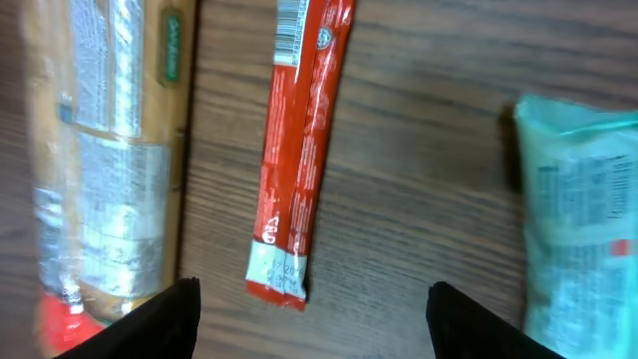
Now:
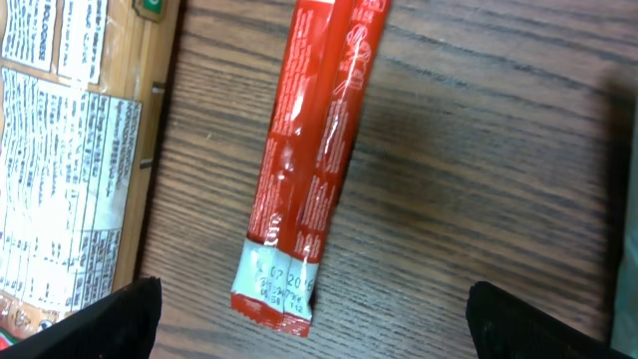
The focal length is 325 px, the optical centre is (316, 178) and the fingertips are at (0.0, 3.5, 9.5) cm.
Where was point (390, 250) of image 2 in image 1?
[360, 243]
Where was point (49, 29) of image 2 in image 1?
[106, 104]
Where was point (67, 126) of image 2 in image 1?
[120, 167]
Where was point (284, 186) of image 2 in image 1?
[276, 201]
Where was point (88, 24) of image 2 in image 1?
[131, 99]
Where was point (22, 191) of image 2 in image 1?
[93, 214]
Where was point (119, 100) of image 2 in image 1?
[153, 147]
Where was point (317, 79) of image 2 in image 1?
[292, 121]
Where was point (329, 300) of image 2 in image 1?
[319, 283]
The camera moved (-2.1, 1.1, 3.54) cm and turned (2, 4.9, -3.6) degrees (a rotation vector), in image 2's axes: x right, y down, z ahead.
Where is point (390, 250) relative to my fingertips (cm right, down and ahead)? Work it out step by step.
Same point in image 1: (360, 243)
Lens distortion: small
With the camera's turn undone = (360, 243) rotated by (-2, -4.9, 3.6) degrees = (328, 256)
Parallax in x = 328 - 390 = -62 px
Pixels from centre = 328 - 316 = 12 px
Depth = (focal length × move right - pixels from centre × move ahead) / parallax = (325 × (-2.1) - 12 × 3.54) / (-62) = (-682.5 - 42.48) / (-62) = -724.98 / (-62) = 11.7 cm
Right of the camera = (x - centre x) × depth / focal length = (390 - 316) × 11.7 / 325 = 2.7 cm
Down from the camera = (y - centre y) × depth / focal length = (250 - 178) × 11.7 / 325 = 2.6 cm
From the fingertips = (right, down, depth) - fingertips = (2.7, 2.6, 11.7) - (0.0, 3.5, 9.5) = (2.7, -0.9, 2.2) cm
Between the fingers? no
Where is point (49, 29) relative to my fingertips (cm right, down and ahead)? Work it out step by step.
Same point in image 1: (106, 104)
Lens distortion: small
With the camera's turn undone = (106, 104) rotated by (-2, -4.9, 3.6) degrees = (71, 97)
Parallax in y = 97 - 29 = 68 px
Pixels from centre = 97 - 178 = -81 px
Depth = (focal length × move down - pixels from centre × move ahead) / parallax = (325 × 1.1 - (-81) × 3.54) / 68 = (357.5 - (-286.74)) / 68 = 644.24 / 68 = 9.5 cm
Right of the camera = (x - centre x) × depth / focal length = (49 - 316) × 9.5 / 325 = -7.8 cm
Down from the camera = (y - centre y) × depth / focal length = (29 - 178) × 9.5 / 325 = -4.4 cm
From the fingertips = (right, down, depth) - fingertips = (-7.8, -4.4, 9.5) - (0.0, 3.5, 9.5) = (-7.8, -7.9, 0.0) cm
Between the fingers? no
